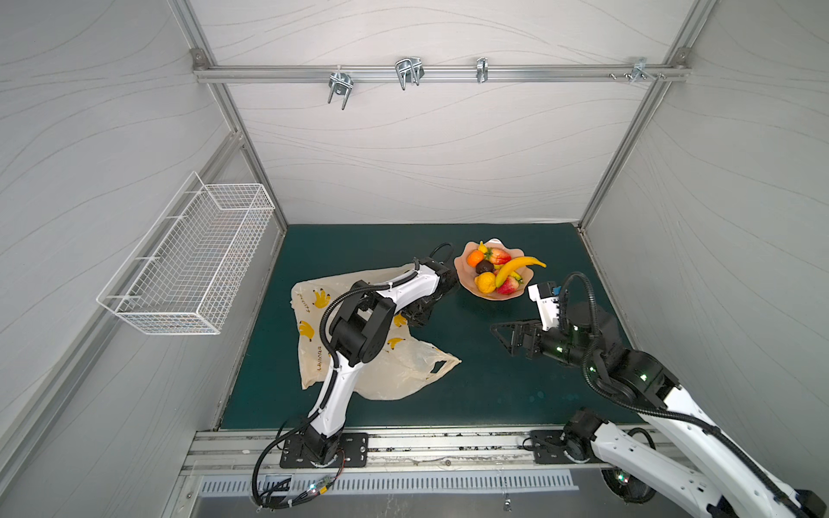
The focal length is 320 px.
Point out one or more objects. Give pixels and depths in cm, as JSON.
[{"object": "dark brown toy fruit", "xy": [485, 266], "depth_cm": 105.5}, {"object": "red strawberry toy", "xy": [498, 256], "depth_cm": 104.2}]
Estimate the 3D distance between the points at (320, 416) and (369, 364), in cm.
17.1
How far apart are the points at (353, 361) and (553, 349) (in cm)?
36.6
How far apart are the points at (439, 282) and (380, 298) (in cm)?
18.5
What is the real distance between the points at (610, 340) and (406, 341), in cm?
53.4
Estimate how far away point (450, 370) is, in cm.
86.0
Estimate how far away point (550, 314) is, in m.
0.61
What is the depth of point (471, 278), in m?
1.06
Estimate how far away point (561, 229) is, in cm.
126.3
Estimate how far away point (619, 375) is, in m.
0.49
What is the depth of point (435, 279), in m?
0.71
